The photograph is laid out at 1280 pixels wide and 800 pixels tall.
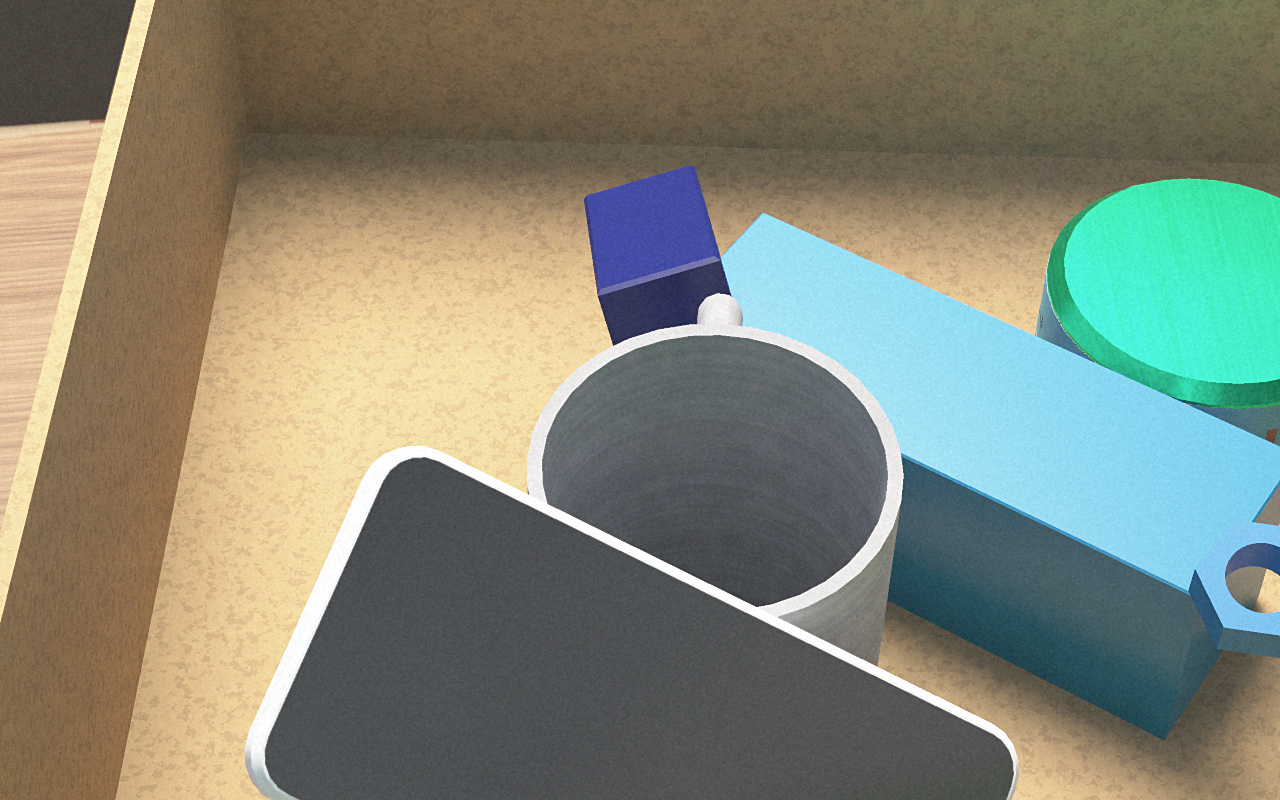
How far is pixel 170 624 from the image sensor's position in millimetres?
650

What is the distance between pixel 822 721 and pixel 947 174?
1.004 ft

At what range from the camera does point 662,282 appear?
60.7 centimetres

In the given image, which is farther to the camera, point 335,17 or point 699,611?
point 335,17

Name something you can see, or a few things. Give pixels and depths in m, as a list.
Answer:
- block (653, 253): 0.619 m

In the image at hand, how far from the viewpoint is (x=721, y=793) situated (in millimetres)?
487

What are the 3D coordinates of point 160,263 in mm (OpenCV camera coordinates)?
(-117, -33, 648)

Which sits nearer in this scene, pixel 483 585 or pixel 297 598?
pixel 483 585

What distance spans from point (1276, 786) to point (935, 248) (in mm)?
195

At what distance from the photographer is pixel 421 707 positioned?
0.468 m

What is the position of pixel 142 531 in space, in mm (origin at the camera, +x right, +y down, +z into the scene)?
(-119, 32, 636)

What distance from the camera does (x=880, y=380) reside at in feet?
2.090

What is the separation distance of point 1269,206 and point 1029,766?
179 millimetres

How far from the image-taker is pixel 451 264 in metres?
0.740

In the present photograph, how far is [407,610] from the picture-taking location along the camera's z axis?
46.9 cm

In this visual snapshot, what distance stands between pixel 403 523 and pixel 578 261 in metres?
0.280

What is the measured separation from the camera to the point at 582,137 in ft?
2.541
